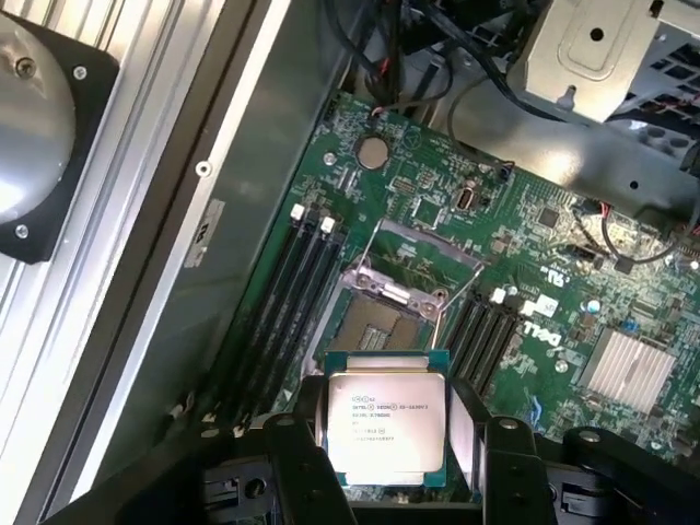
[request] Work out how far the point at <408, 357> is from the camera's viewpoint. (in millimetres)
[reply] 148 mm.
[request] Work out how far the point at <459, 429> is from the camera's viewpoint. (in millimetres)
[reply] 125 mm.
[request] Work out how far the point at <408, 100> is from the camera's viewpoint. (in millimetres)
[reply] 294 mm.
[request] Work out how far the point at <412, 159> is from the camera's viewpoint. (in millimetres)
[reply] 279 mm.
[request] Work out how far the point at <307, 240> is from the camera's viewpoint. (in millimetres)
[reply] 278 mm.
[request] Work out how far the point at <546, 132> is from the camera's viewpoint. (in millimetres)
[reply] 288 mm.
